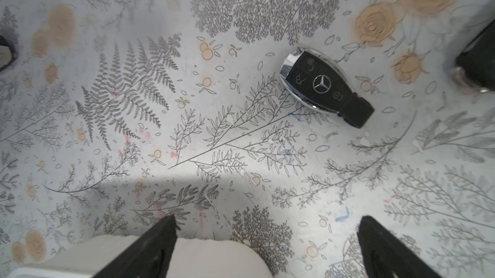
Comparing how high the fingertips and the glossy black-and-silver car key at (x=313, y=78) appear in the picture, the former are lower.
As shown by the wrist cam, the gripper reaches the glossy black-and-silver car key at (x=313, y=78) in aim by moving up.
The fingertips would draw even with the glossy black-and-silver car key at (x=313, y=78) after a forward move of 7.6 cm.
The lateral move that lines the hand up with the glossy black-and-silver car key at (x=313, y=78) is 3.4 cm to the right.
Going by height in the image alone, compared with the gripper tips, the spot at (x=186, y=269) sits lower.
